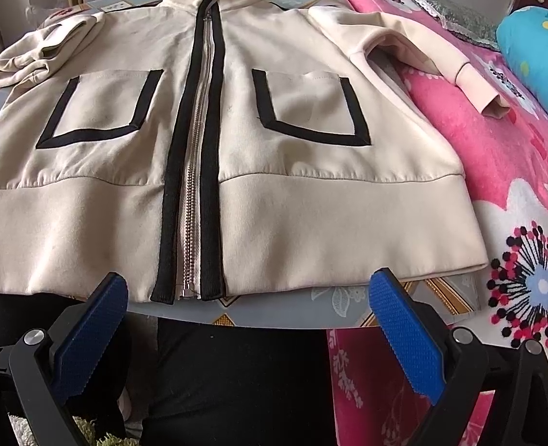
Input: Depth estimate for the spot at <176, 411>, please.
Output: 22.9 cm
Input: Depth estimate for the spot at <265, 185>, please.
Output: 22.1 cm
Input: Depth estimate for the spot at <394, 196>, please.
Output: 24.0 cm
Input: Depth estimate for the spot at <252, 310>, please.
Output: 19.2 cm
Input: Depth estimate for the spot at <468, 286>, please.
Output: 21.5 cm
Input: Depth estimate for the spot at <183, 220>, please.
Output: 20.2 cm
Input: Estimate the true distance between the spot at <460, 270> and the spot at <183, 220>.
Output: 22.3 cm
